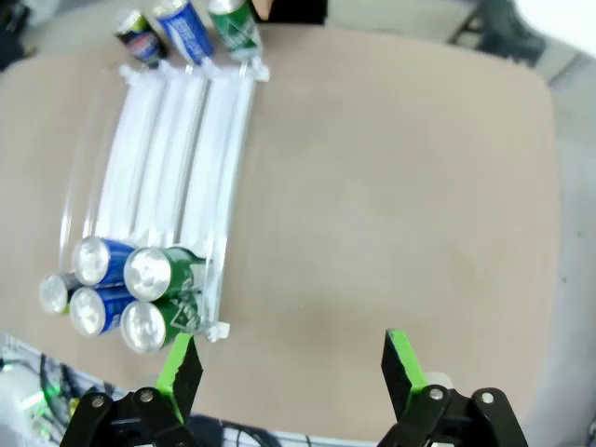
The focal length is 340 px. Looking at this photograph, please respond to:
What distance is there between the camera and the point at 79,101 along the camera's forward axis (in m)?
0.496

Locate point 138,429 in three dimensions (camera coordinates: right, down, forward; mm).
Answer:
(-47, 58, 79)

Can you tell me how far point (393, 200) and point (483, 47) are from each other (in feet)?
3.424

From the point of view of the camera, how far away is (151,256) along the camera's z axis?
0.994 ft

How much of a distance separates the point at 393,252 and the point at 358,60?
28.0 cm

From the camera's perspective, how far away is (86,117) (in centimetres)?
48.9

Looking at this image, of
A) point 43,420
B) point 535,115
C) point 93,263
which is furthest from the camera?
point 43,420

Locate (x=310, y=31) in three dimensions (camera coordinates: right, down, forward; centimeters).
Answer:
(1.9, -31.0, 46.0)

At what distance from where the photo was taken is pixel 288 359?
0.422m

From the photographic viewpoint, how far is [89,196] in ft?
1.549

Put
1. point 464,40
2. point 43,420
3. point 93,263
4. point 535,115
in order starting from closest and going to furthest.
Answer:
1. point 93,263
2. point 535,115
3. point 43,420
4. point 464,40

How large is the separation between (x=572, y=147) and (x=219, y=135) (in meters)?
1.705

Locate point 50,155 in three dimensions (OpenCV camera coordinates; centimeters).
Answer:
(-45.3, -13.9, 49.2)

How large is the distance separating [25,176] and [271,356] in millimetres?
564

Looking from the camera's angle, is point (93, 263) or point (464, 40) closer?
point (93, 263)

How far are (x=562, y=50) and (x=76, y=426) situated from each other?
2.068 metres

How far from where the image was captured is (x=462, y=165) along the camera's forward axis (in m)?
0.423

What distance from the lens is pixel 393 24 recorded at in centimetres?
139.1

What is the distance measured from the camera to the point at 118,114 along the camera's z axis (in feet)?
1.579

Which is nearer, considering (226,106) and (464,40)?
(226,106)

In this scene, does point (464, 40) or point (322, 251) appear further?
point (464, 40)

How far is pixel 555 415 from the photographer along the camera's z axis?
45.37 inches

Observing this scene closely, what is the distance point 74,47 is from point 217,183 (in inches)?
80.19
